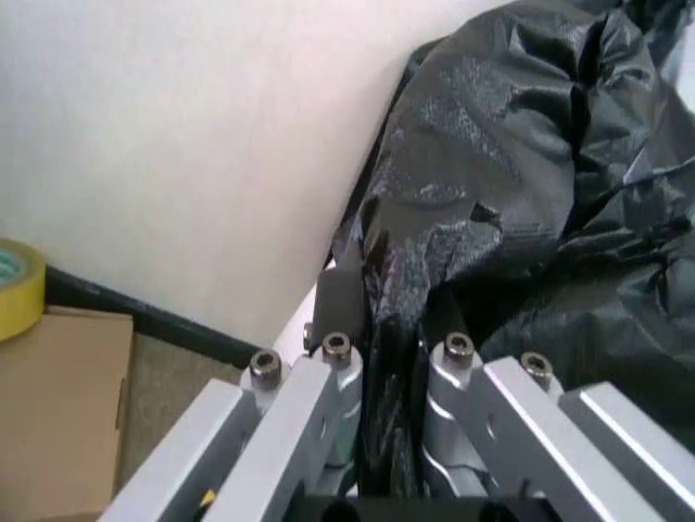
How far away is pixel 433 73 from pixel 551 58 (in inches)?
1.79

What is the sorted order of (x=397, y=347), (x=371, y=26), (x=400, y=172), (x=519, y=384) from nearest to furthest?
(x=519, y=384), (x=397, y=347), (x=400, y=172), (x=371, y=26)

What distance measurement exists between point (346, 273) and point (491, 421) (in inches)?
2.13

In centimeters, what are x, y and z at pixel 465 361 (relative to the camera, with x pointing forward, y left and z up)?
(8.5, -2.9, -1.8)

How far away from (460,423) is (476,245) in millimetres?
43

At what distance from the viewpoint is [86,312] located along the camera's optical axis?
453mm

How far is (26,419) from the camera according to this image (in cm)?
37.0

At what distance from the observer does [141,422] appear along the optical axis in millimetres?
470

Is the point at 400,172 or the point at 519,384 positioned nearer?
the point at 519,384

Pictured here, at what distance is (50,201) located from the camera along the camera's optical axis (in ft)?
1.307

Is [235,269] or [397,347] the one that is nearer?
[397,347]

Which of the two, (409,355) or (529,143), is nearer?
(409,355)

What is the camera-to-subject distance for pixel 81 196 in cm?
39.6

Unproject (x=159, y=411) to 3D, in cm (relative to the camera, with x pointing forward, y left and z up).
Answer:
(48.5, 25.9, -15.5)

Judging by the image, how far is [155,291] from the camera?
0.487 m

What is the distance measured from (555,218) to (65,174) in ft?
1.519

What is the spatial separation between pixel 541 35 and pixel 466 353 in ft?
0.344

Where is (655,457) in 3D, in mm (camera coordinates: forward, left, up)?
(61, -54, -25)

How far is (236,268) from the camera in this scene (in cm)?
46.0

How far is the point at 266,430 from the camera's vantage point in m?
0.066

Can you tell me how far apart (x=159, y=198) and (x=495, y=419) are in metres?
0.413

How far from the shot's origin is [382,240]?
11.0 centimetres

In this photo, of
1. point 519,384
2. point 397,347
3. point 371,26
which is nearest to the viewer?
point 519,384
